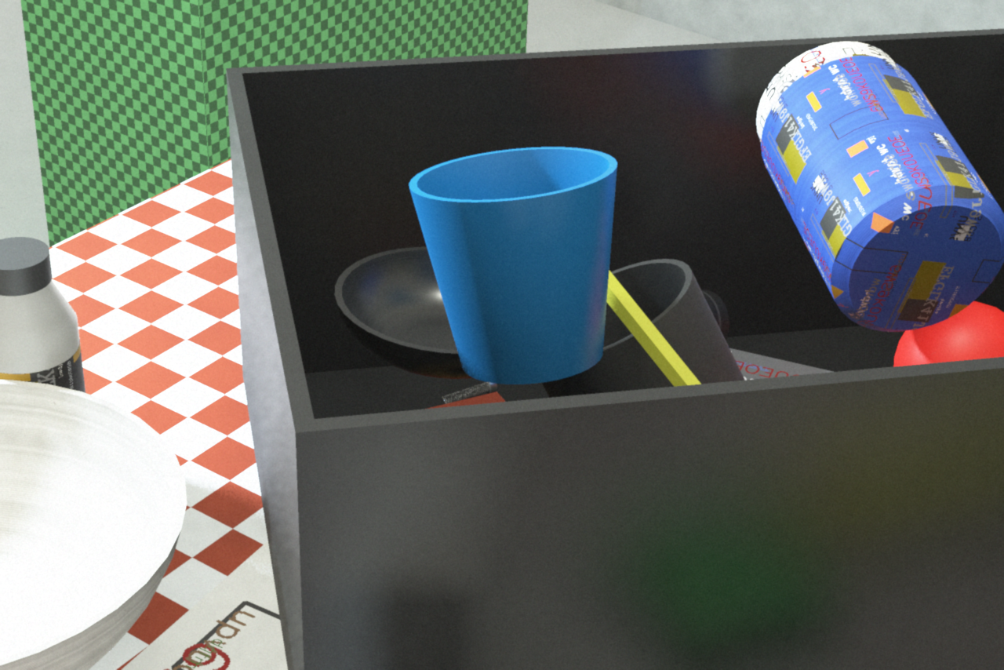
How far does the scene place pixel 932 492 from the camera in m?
0.63

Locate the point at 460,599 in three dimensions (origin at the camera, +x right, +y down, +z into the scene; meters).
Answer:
(-0.014, 0.093, 0.607)

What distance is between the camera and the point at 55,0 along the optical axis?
7.740 feet

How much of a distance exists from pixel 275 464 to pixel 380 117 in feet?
0.72

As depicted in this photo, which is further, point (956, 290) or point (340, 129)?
point (340, 129)

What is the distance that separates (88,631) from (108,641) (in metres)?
0.02

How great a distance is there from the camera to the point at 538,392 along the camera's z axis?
2.902 feet

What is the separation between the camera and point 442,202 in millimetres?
631

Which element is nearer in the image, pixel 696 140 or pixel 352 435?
pixel 352 435

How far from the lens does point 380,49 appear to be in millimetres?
2542

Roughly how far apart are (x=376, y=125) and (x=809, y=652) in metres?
0.33

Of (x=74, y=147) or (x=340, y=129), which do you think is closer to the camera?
(x=340, y=129)

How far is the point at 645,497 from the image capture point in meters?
0.60

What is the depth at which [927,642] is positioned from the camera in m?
0.67

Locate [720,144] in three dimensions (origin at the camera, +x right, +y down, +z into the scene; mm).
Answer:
(110, -96, 874)

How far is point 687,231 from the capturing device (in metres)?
0.90

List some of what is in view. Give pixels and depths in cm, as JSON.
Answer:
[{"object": "bolt", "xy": [469, 392], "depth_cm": 87.4}]

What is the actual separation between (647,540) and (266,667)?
7.42 inches
